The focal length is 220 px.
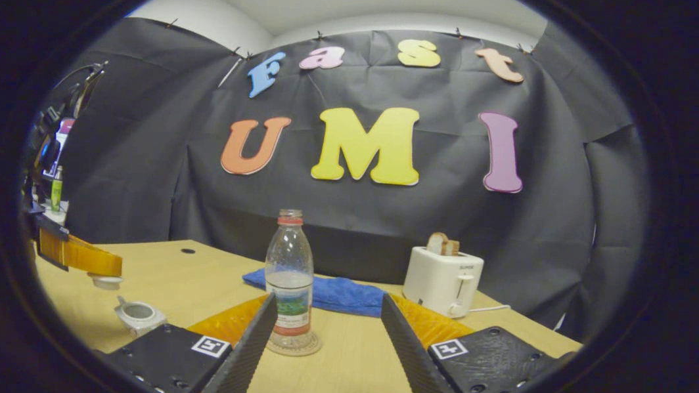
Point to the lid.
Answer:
[107, 283]

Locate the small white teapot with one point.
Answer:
(138, 314)

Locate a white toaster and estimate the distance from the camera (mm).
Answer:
[443,281], 367 mm

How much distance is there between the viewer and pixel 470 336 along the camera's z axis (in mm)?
63

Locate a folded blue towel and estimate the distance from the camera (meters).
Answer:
[332,292], 0.426 meters

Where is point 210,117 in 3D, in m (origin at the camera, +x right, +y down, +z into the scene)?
(-0.870, -0.589, 1.041)

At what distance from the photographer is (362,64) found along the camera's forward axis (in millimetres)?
825

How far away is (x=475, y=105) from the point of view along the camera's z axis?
62.4 cm

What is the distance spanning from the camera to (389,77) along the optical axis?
2.522 feet

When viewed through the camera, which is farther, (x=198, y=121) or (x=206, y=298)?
(x=198, y=121)

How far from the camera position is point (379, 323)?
0.35m

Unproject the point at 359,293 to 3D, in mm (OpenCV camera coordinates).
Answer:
(26, 255, 441)

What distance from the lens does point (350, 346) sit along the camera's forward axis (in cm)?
25.7

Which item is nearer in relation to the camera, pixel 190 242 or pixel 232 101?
pixel 190 242

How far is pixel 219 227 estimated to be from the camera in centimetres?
81.1

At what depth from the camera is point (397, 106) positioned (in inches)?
28.10

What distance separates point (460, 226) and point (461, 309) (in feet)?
1.00

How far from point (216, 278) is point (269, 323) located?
1.524 ft

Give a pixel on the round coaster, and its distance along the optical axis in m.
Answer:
(294, 344), 0.223 m

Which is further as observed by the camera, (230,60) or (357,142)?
(230,60)

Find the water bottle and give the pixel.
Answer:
[290, 279]

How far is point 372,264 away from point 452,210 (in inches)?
12.53

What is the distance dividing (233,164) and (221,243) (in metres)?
0.42
